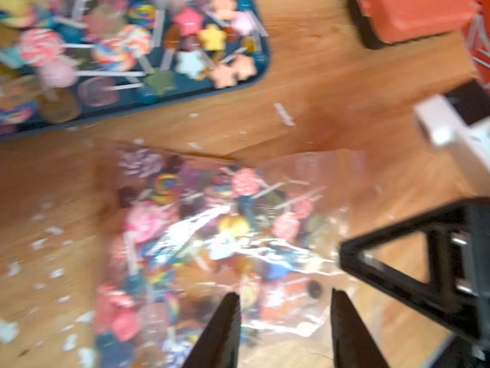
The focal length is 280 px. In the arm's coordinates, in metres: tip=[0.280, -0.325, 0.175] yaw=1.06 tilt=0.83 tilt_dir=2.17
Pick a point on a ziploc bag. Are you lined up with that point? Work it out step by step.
Ziploc bag: at (215, 226)
Spot straight below the gripper: (204, 261)
Error right in the image ≈ 0.006 m
Error up in the image ≈ 0.024 m
Image right, in the arm's axes = (cos(yaw), sin(yaw)) = (cos(1.06), sin(1.06)) = (0.489, 0.872)
Image up, in the arm's axes = (-sin(yaw), cos(yaw)) = (-0.872, 0.489)
Move = error right × image right + error up × image up = 0.006 × (0.489, 0.872) + 0.024 × (-0.872, 0.489) = (-0.018, 0.017) m
Goal = tip + move = (0.280, -0.325) + (-0.018, 0.017) = (0.262, -0.308) m
Length of the move = √((-0.018)² + 0.017²) = 0.025 m
Lined up (within 0.02 m)? 0.025 ≥ 0.02, so no
